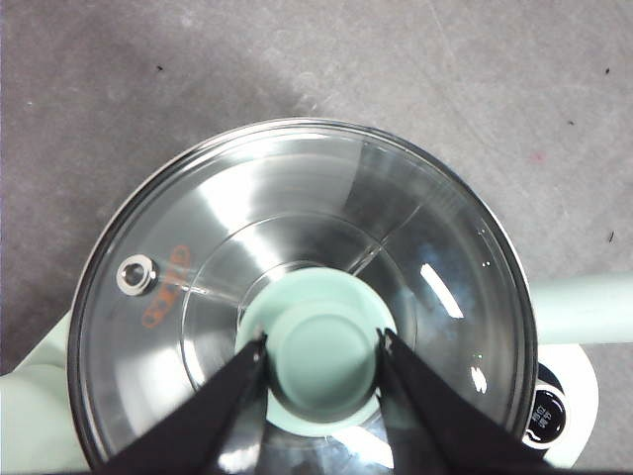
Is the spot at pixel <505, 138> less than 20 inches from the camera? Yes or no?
yes
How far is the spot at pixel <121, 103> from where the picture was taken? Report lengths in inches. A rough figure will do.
I'd say 12 inches.
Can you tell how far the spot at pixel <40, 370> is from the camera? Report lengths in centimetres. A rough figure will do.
Maybe 21 centimetres.
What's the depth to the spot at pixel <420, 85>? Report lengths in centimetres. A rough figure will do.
It's about 32 centimetres away.
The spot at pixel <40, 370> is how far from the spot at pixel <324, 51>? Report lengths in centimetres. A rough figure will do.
Somewhere around 26 centimetres.
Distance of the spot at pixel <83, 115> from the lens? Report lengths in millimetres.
299 millimetres from the camera.
